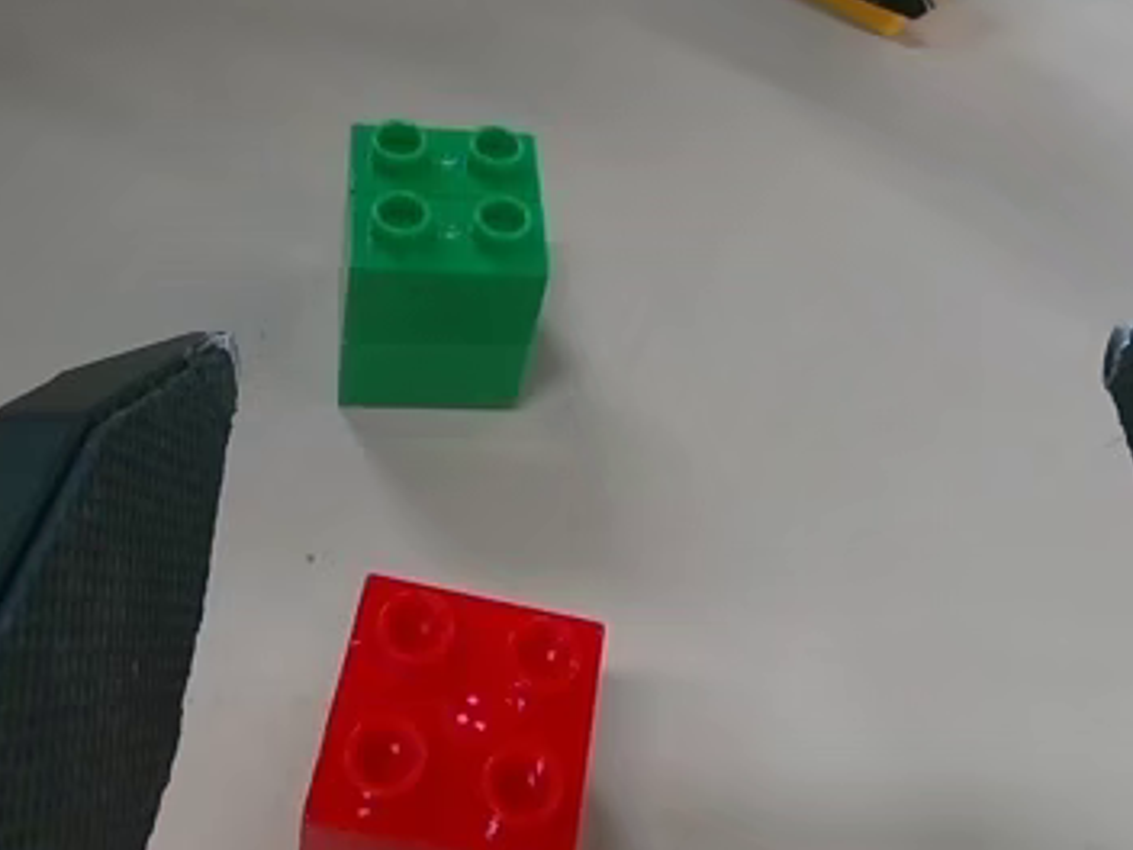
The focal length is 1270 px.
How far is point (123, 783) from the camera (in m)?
0.07
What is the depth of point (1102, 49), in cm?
32.3
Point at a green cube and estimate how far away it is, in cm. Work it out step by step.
Pixel: (445, 291)
Edge pixels: (440, 402), (450, 129)
Size in the image = √((450 - 440)² + (402 - 129)²) = 273 px
Real size ≈ 4.6 cm
Distance = focal length × real size / size in the image = 1270 × 4.6 / 273 = 21.4 cm
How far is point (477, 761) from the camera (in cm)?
14.5
